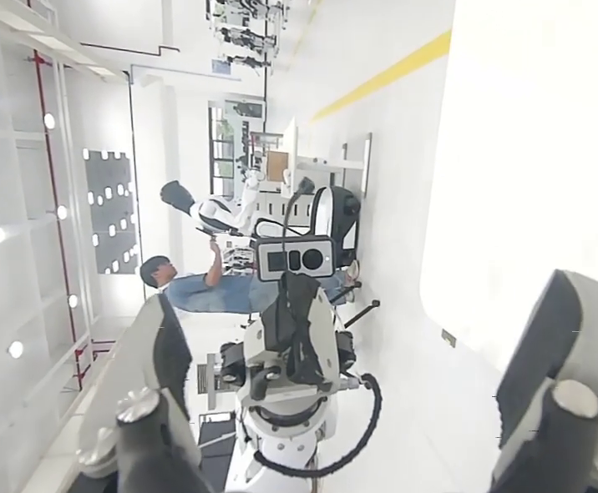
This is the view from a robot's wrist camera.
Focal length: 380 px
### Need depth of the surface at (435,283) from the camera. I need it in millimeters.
approx. 512 mm

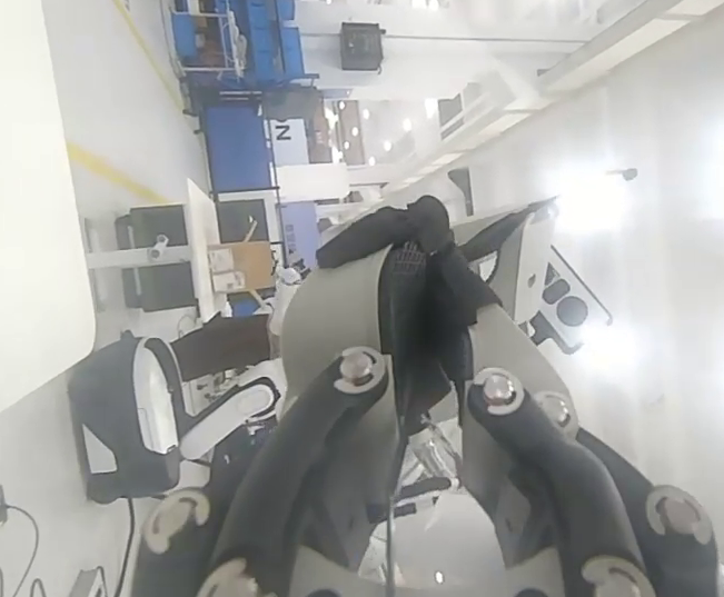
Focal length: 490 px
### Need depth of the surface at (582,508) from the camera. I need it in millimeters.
approx. 69 mm

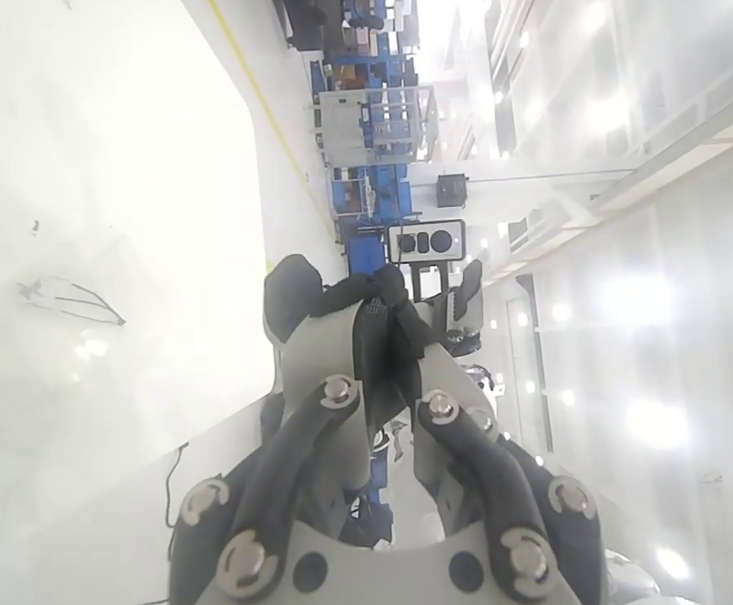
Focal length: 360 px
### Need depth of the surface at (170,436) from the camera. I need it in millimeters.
approx. 411 mm

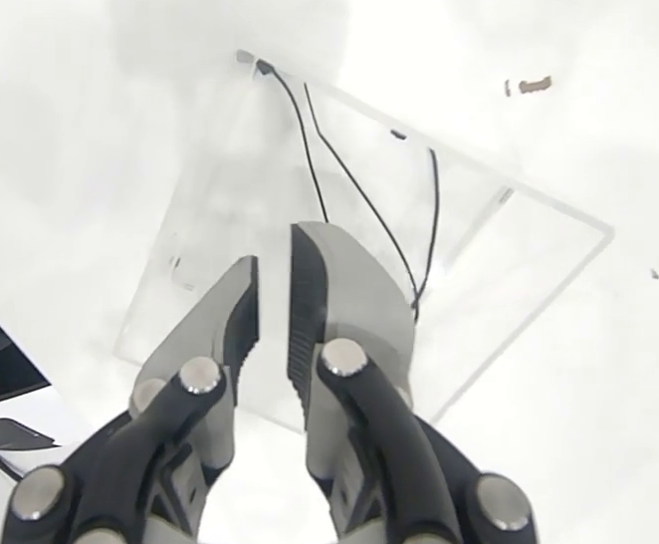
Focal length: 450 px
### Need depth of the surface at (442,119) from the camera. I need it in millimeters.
approx. 134 mm

